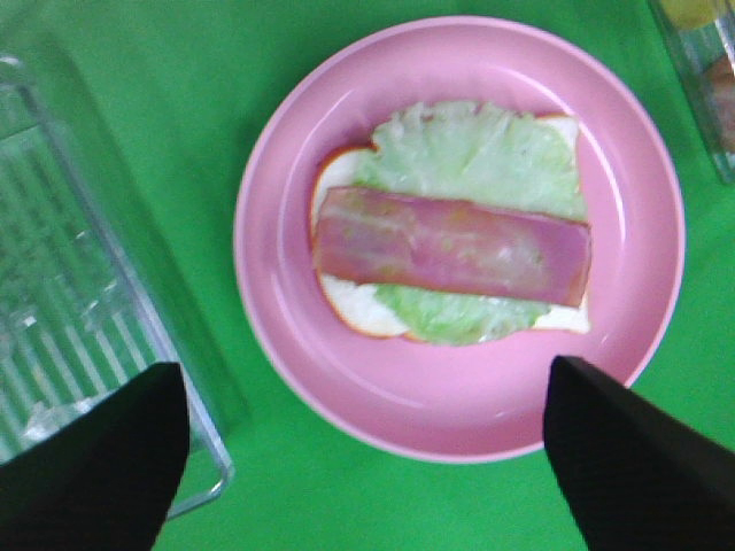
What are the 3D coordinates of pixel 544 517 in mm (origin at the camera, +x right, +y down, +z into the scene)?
(97, 144, 308)

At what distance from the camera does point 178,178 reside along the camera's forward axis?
0.887 feet

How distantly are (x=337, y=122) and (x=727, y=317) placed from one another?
0.24m

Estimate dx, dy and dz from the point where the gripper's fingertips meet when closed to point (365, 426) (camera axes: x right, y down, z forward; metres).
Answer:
(0.000, 0.051, 0.144)

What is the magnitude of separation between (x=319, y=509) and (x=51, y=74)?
9.70 inches

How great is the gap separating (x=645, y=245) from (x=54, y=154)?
0.935ft

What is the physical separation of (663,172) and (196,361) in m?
0.24

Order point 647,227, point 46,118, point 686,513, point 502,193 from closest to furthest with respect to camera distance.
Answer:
point 686,513 → point 46,118 → point 502,193 → point 647,227

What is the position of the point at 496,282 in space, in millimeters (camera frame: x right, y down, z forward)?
(61, 15, 262)

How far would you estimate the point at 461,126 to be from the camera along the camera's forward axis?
0.847 feet

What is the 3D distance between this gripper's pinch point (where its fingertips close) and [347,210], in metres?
0.14

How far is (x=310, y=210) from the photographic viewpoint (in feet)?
0.85

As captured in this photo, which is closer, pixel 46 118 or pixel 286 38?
pixel 46 118

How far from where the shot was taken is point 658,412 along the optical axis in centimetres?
9.3

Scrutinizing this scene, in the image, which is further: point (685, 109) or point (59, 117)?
point (685, 109)

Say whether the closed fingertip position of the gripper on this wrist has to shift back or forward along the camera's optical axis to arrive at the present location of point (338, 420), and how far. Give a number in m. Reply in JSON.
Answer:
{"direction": "forward", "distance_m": 0.138}

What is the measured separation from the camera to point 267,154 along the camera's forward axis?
0.812ft

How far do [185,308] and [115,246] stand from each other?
0.06 m

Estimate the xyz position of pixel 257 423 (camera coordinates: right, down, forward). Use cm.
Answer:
(-5.4, 8.7, 28.6)

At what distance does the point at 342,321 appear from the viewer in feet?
0.92

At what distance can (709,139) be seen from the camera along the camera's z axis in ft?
0.99

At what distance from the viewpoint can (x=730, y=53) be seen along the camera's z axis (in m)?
0.26

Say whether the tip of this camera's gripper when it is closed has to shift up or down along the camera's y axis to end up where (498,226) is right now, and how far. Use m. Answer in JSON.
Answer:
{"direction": "up", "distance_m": 0.042}

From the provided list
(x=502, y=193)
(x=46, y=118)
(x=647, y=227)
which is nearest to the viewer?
(x=46, y=118)

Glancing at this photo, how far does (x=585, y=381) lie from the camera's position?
0.340ft

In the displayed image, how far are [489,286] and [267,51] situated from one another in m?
0.15

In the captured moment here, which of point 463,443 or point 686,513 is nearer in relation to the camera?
point 686,513
